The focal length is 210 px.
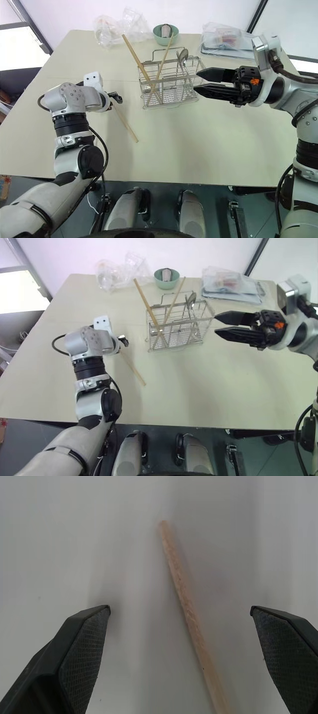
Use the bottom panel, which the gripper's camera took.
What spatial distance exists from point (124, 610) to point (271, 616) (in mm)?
66

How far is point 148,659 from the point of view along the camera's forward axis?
10.3 cm

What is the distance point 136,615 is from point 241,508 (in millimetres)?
86

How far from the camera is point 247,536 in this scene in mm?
119

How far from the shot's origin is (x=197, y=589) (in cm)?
10.7

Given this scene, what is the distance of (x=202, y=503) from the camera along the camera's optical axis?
11.6 cm

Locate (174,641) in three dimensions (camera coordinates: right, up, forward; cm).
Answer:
(0.8, -2.4, 10.6)

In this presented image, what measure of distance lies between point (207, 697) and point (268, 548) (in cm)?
8.9

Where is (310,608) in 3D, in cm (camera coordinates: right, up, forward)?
(8.7, -0.8, 11.8)

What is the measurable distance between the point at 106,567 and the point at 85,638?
0.05 meters

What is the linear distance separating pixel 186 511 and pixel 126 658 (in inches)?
3.26

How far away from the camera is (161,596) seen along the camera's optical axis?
108 mm

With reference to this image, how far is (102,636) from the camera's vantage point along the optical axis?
90mm

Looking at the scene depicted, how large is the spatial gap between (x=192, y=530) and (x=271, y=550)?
4.8cm

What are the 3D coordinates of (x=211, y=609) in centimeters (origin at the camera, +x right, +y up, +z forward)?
(2.7, -0.7, 10.6)

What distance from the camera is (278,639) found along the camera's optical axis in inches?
3.06

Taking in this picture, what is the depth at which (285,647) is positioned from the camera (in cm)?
7.3

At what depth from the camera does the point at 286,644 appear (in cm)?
7.3

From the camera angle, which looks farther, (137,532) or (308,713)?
(137,532)

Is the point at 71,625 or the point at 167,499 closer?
the point at 71,625

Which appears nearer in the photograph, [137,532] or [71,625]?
[71,625]
